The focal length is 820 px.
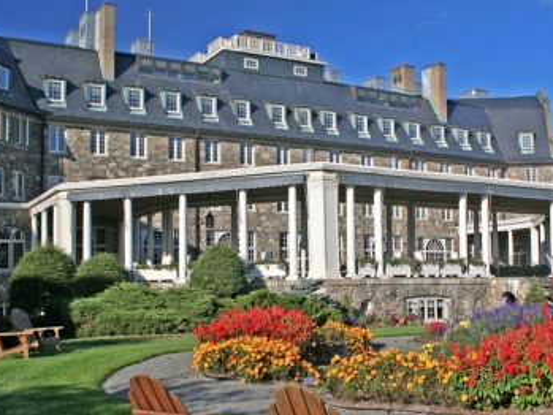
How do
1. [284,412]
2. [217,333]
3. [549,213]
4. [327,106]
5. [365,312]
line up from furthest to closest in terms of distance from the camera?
[327,106], [549,213], [365,312], [217,333], [284,412]

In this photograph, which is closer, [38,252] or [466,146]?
[38,252]

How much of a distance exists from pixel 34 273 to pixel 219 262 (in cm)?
644

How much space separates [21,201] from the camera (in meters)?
39.5

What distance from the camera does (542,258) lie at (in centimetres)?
5027

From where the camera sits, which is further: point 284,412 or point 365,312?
point 365,312

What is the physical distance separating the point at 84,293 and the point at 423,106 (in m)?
34.4

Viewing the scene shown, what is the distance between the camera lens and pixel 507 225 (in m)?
49.8

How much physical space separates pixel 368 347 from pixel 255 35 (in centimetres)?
4854

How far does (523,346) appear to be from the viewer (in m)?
10.4

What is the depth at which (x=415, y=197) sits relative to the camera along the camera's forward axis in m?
36.7

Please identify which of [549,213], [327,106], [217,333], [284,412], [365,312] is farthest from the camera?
[327,106]

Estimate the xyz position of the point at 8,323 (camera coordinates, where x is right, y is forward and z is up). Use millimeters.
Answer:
(-6899, 21503, -3014)

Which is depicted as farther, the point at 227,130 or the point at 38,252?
the point at 227,130

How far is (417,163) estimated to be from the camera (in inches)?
2052

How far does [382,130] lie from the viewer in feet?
171

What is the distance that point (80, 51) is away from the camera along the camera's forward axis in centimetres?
4581

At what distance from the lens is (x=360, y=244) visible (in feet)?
162

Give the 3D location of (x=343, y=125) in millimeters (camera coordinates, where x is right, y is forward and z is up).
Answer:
(4163, 51163, 5089)

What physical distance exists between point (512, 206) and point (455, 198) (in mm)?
4399

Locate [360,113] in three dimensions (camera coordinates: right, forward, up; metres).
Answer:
(5.38, 52.44, 6.03)

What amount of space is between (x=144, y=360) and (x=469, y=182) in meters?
20.3

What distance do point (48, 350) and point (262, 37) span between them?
46.7 m
